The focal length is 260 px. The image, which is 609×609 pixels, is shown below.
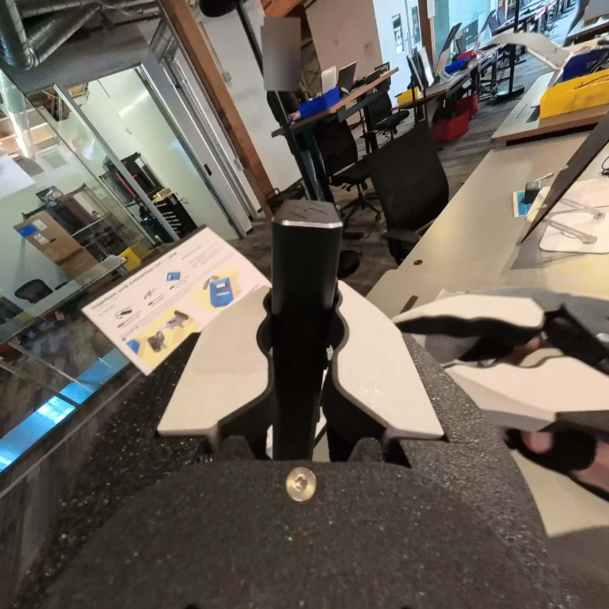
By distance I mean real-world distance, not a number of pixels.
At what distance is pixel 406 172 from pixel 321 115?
106.5 cm

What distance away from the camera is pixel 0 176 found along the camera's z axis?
3909 millimetres

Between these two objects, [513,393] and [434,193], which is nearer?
[513,393]

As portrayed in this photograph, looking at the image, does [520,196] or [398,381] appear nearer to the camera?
[398,381]

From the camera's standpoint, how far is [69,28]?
89.19 inches

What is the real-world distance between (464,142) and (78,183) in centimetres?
605.8

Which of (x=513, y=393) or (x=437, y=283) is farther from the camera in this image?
(x=437, y=283)

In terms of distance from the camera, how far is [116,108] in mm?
3723

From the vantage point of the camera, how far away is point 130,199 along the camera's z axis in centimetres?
454.7

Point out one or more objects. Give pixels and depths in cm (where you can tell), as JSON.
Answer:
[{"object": "tall black USB hub", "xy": [305, 263], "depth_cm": 8.9}, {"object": "glass wall", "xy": [98, 164]}, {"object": "pale desk", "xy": [461, 250], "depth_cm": 99.5}]

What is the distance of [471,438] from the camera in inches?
2.42

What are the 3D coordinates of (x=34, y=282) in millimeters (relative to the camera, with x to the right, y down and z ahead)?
(-4661, -375, 4415)

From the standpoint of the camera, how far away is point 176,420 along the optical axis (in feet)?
0.210

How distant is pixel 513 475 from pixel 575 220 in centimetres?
124.2

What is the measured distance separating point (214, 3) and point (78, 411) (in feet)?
10.914

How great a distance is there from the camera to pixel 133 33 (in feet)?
9.534

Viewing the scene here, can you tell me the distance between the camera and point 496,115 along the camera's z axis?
3868 millimetres

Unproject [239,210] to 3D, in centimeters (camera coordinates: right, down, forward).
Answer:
(-108.5, -156.3, 423.3)
